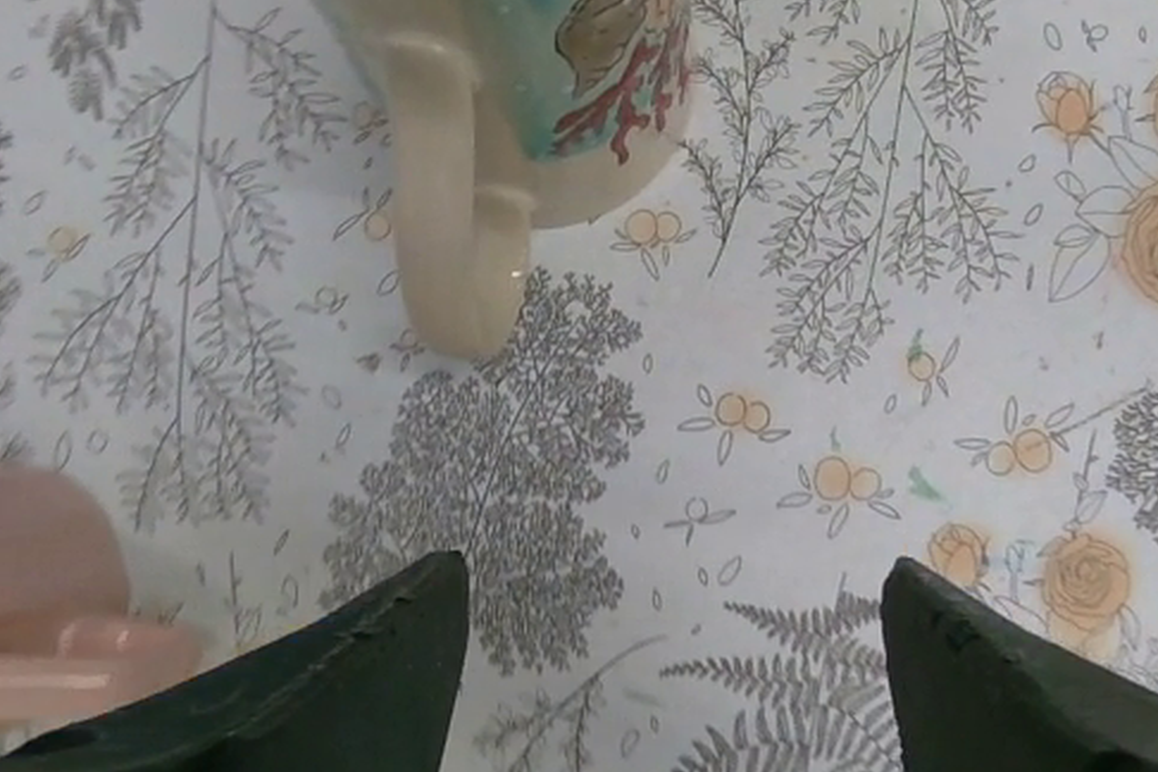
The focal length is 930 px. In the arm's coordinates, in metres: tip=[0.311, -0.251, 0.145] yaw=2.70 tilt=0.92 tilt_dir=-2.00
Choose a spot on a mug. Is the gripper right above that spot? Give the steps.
Mug: at (513, 48)
Going straight down, the gripper lands at: (682, 549)
Offset right in the image ≈ -0.031 m
Offset up in the image ≈ 0.099 m
Image right, in the arm's axes = (cos(yaw), sin(yaw)) = (cos(2.70), sin(2.70)) = (-0.904, 0.427)
Image up, in the arm's axes = (-sin(yaw), cos(yaw)) = (-0.427, -0.904)
Move = offset right * image right + offset up * image up = -0.031 * (-0.904, 0.427) + 0.099 * (-0.427, -0.904) = (-0.014, -0.103) m
Target = tip + move = (0.311, -0.251) + (-0.014, -0.103) = (0.297, -0.354) m
Distance to move = sqrt((-0.014)^2 + (-0.103)^2) = 0.104 m
Lined up (within 0.02 m)? 0.104 >= 0.02, so no
